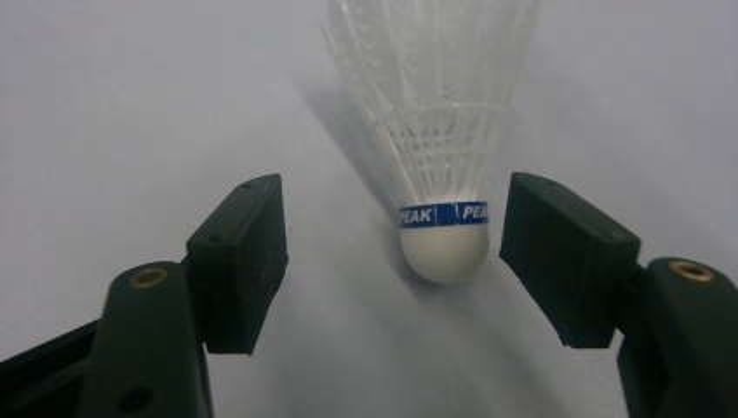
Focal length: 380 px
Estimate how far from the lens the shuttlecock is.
3.9 in
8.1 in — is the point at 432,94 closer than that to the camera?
yep
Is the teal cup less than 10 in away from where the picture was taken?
I don't see the teal cup anywhere in the frame.
